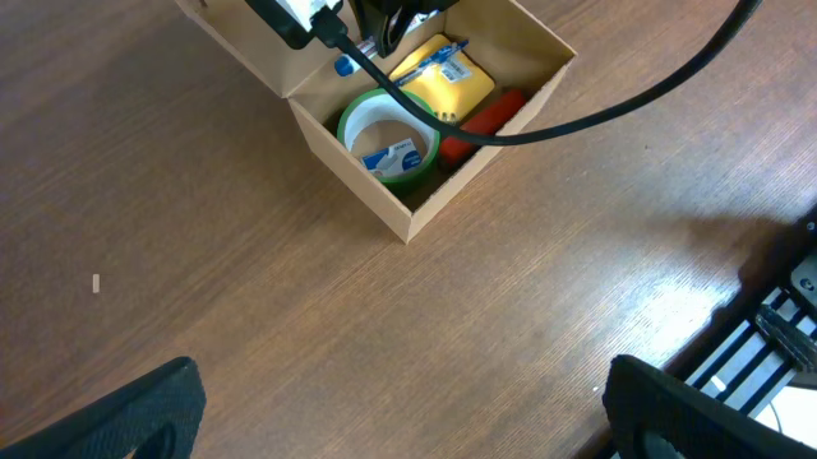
The remaining forward travel before the fingers are even with the blue pen at (449,50) is 370mm.
The TCP, moving up or down in the tool frame to center on the green tape roll at (373,109), needs to go 4mm up.
With the gripper as reference, the green tape roll at (373,109) sits to the left.
Relative to where the jaws point in the wrist view, the yellow block at (452,84) is 22mm up.
Along where the gripper points, the separation between its tips and the green tape roll at (373,109) is 326mm.
Getting the TCP in line with the blue pen at (449,50) takes 39mm right and 52mm up.
Relative to my fingers, the box at (515,49) is on my right.
Looking down the gripper's axis, the fingertips are behind the yellow block at (452,84) by 358mm.
